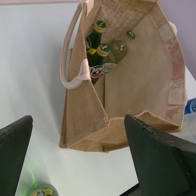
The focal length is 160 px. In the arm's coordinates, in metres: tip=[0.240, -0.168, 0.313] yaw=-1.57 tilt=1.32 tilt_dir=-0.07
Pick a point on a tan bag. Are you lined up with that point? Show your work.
Tan bag: at (139, 94)
Spot straight below the gripper: (46, 152)
Gap right in the picture ≈ 0.220 m
Gap up in the picture ≈ 0.141 m
Picture right, in the arm's axes = (cos(yaw), sin(yaw)) = (cos(-1.57), sin(-1.57)) = (0.001, -1.000)
Picture up, in the arm's axes = (-sin(yaw), cos(yaw)) = (1.000, 0.001)
Move = gap right · picture right + gap up · picture up = 0.220 · (0.001, -1.000) + 0.141 · (1.000, 0.001) = (0.141, -0.220) m
Goal = tip + move = (0.240, -0.168) + (0.141, -0.220) = (0.381, -0.388) m
Distance to move = √(0.141² + (-0.220)²) = 0.261 m
Lined up (within 0.02 m)? 0.261 ≥ 0.02, so no
